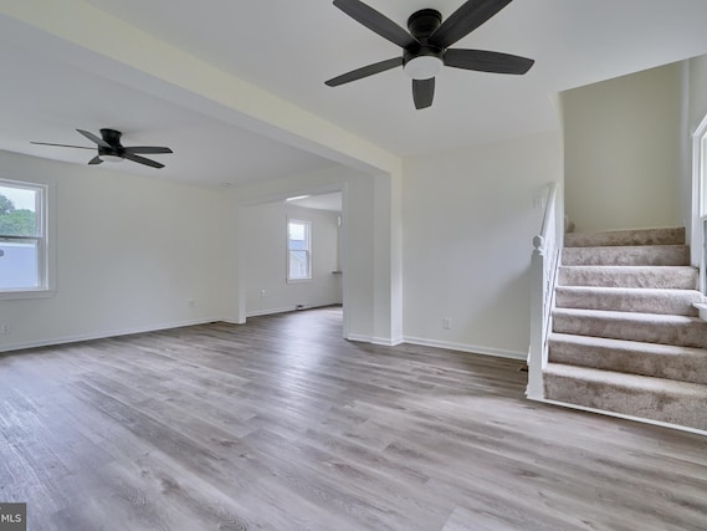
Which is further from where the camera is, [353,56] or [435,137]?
[435,137]

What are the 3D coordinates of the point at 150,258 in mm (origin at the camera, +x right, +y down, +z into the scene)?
(-3402, -127, 5776)

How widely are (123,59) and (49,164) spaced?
12.7 feet

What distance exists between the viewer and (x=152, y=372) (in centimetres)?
359

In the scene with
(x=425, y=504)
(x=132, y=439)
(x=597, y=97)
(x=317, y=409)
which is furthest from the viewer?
(x=597, y=97)

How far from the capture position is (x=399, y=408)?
9.05ft

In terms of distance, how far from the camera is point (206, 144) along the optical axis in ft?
13.6

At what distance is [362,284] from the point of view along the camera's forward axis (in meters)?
5.01

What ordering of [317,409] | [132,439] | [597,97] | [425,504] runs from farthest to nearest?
[597,97], [317,409], [132,439], [425,504]

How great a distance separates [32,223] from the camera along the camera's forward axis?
4.61m

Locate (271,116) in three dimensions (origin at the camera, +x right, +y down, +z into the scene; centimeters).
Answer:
(-70, -127, 297)

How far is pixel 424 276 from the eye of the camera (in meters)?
4.72

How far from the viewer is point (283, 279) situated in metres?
8.15

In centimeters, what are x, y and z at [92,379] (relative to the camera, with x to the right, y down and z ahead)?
(-255, 111, 334)

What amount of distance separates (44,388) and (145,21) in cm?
320

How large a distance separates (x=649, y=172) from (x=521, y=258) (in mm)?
2283

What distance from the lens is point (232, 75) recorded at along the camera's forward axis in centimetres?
263

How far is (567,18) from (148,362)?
188 inches

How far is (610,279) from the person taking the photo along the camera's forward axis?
11.7 feet

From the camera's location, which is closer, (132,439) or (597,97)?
(132,439)

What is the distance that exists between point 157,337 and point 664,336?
5.98m

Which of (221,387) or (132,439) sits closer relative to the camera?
(132,439)

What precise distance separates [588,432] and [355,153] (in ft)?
10.6
